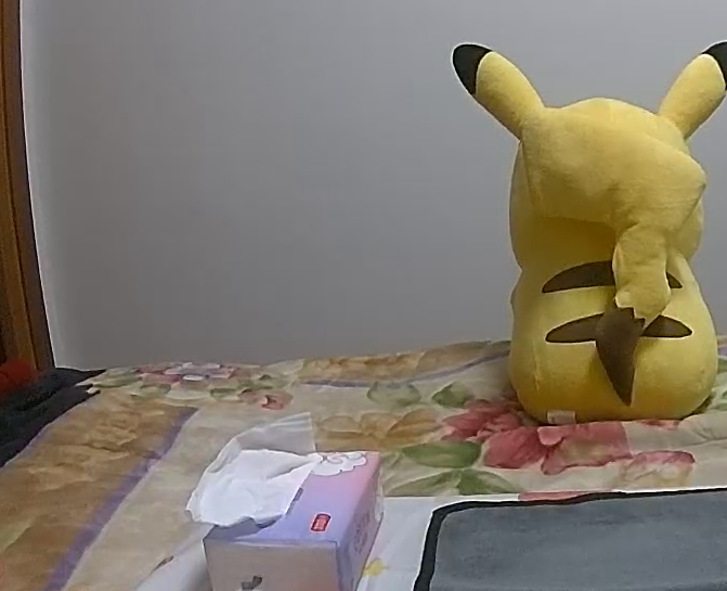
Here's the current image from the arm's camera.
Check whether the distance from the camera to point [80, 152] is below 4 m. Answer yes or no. Yes.
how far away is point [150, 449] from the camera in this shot 0.84 m.
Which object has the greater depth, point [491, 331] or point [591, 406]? Point [491, 331].
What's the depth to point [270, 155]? 1.90 m.
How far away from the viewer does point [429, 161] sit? 1.84 m.
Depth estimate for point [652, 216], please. 0.77 m.
